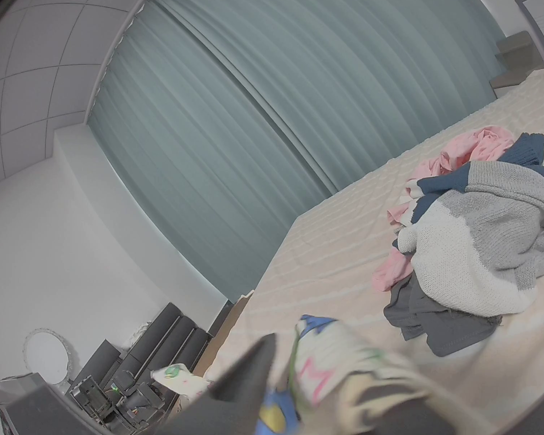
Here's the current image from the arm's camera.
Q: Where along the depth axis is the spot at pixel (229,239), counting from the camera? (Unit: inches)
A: 65.3 in
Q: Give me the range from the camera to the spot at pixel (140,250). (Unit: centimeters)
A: 162.9 cm
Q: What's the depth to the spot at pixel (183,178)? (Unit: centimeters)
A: 153.8 cm
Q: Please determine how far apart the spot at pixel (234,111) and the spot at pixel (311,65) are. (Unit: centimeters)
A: 56.5 cm
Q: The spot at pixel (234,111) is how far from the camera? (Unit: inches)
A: 46.6 in
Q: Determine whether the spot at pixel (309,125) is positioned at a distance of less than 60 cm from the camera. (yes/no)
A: no
